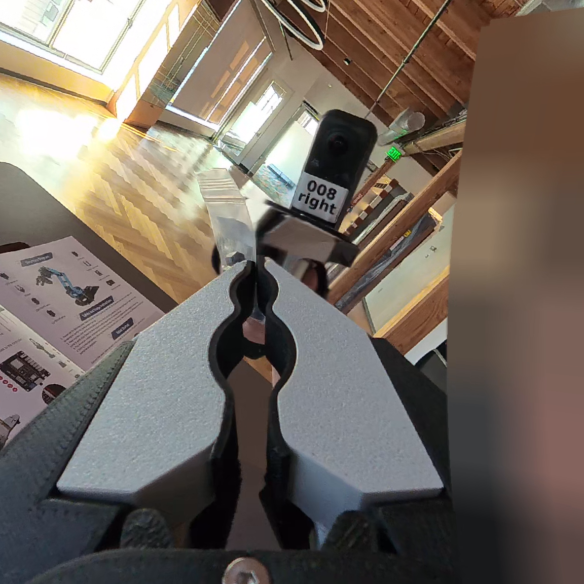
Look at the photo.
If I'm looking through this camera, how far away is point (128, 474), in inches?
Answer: 2.5
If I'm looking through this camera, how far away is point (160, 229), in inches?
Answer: 149.9
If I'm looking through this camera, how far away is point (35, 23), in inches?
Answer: 165.7
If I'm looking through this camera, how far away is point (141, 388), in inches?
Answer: 3.2
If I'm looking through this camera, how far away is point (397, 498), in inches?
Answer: 2.5
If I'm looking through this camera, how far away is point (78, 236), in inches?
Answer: 23.7
